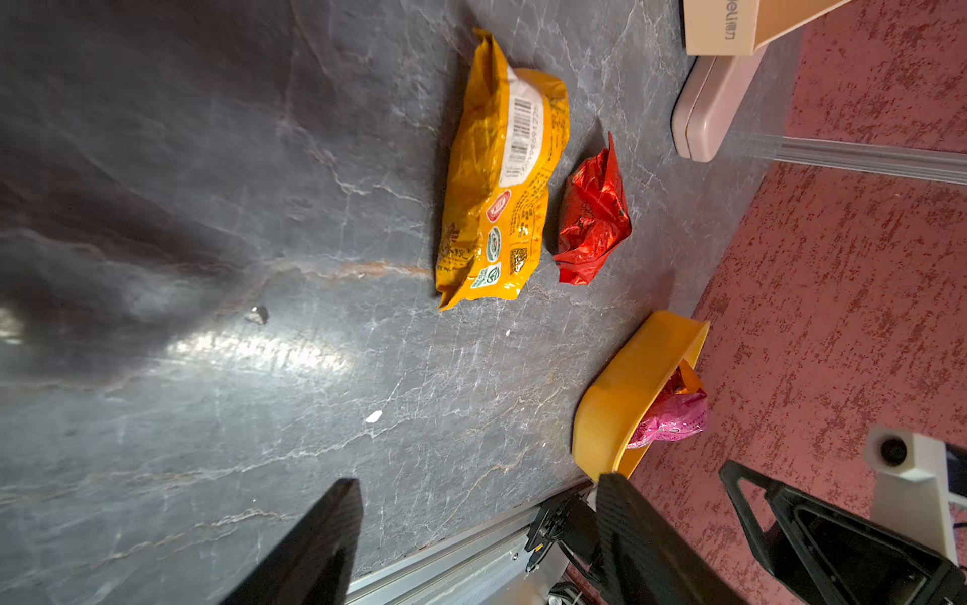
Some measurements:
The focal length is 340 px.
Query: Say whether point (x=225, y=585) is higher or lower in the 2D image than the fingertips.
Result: lower
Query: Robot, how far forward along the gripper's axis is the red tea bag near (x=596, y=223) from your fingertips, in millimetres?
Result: 134
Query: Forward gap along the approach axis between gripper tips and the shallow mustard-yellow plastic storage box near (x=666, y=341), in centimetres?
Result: 28.9
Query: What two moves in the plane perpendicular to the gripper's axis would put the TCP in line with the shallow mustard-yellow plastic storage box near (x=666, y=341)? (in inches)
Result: right by 9.1; down by 5.7
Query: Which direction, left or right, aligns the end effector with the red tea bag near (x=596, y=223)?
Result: right
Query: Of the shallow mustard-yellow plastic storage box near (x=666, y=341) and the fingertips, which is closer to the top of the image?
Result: the shallow mustard-yellow plastic storage box near (x=666, y=341)
